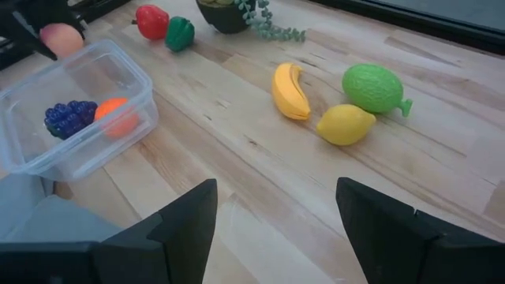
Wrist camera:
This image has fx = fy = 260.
How wide must the gripper open to fit around the yellow fruit seen at (346, 122)? About 45 millimeters.
Give me the range from the camera to the lime-green fruit seen at (372, 86). About 278 millimeters.
